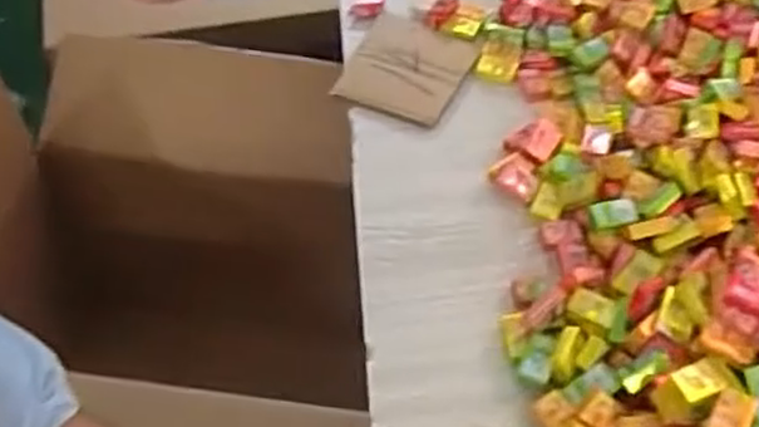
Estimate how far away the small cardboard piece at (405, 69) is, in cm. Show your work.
Opposite edges: (353, 51), (458, 91)
Physical size ≈ 7.8 cm
Apparent size = sqrt((458 - 353)^2 + (91 - 51)^2) = 112 px
Focal length ≈ 920 px
Distance from the camera = focal length * physical size / apparent size = 920 * 7.8 / 112 = 64.1 cm
